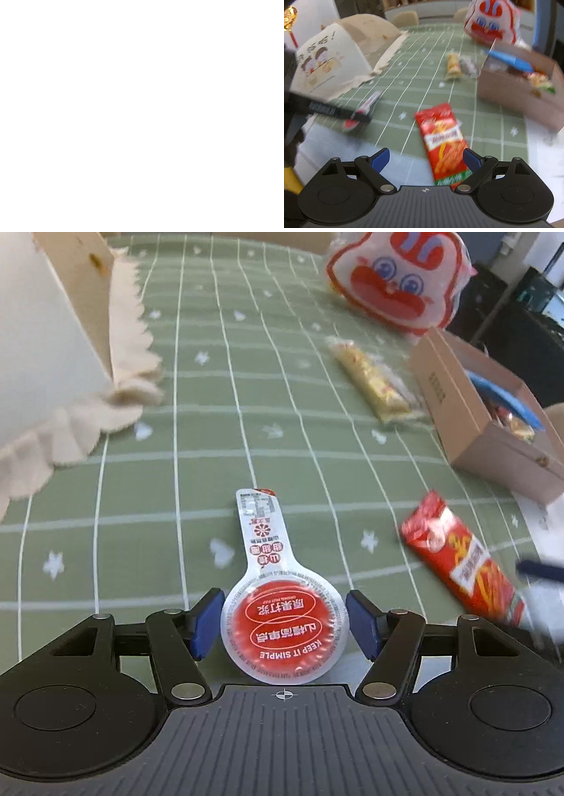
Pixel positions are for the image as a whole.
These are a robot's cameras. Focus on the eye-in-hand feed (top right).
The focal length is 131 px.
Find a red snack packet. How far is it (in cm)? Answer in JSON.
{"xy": [443, 140], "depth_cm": 18.5}
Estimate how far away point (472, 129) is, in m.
0.198
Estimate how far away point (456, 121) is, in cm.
20.2
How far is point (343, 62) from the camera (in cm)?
32.4
